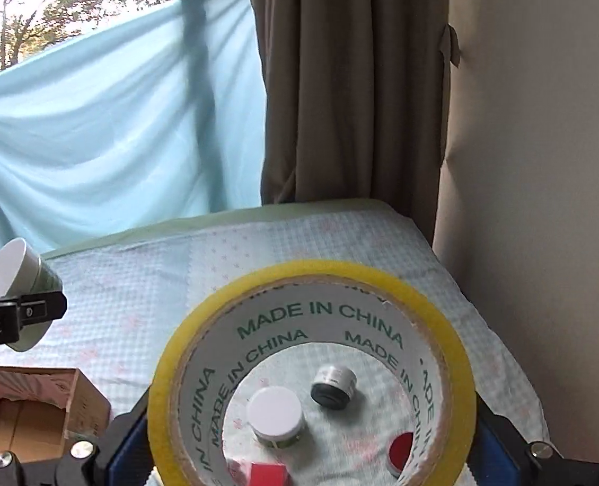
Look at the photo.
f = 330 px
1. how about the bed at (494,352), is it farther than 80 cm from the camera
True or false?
False
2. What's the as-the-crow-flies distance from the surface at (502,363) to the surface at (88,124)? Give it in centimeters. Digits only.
121
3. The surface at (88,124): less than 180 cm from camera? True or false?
True
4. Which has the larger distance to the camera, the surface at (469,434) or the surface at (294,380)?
surface at (294,380)
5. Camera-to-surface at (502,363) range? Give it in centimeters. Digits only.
43
